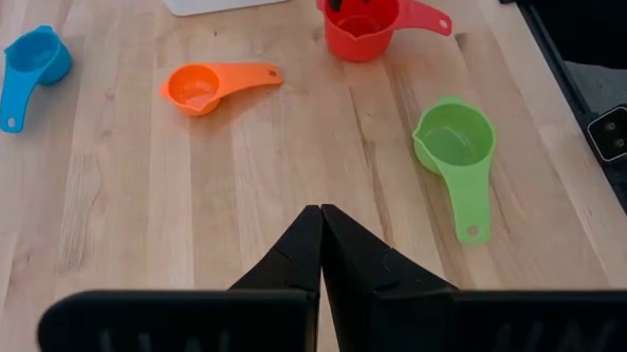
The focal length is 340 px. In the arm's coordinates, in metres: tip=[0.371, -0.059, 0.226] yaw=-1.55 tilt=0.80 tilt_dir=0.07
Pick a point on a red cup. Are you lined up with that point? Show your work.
Red cup: pixel (360, 25)
Spot straight below the gripper: (318, 295)
Gap right in the image ≈ 0.061 m
Gap up in the image ≈ 0.298 m
Image right, in the arm's axes = (cos(yaw), sin(yaw)) = (cos(-1.55), sin(-1.55)) = (0.021, -1.000)
Image up, in the arm's axes = (-sin(yaw), cos(yaw)) = (1.000, 0.021)
Move = gap right · image right + gap up · image up = 0.061 · (0.021, -1.000) + 0.298 · (1.000, 0.021) = (0.299, -0.055) m
Goal = tip + move = (0.371, -0.059) + (0.299, -0.055) = (0.670, -0.114) m
Distance to move = √(0.299² + (-0.055)²) = 0.304 m
Lined up (within 0.02 m)? 0.304 ≥ 0.02, so no
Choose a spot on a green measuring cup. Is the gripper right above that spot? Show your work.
Green measuring cup: pixel (454, 134)
Spot straight below the gripper: (318, 295)
Gap right in the image ≈ 0.147 m
Gap up in the image ≈ 0.154 m
Image right, in the arm's axes = (cos(yaw), sin(yaw)) = (cos(-1.55), sin(-1.55)) = (0.021, -1.000)
Image up, in the arm's axes = (-sin(yaw), cos(yaw)) = (1.000, 0.021)
Move = gap right · image right + gap up · image up = 0.147 · (0.021, -1.000) + 0.154 · (1.000, 0.021) = (0.157, -0.144) m
Goal = tip + move = (0.371, -0.059) + (0.157, -0.144) = (0.528, -0.203) m
Distance to move = √(0.157² + (-0.144)²) = 0.213 m
Lined up (within 0.02 m)? 0.213 ≥ 0.02, so no
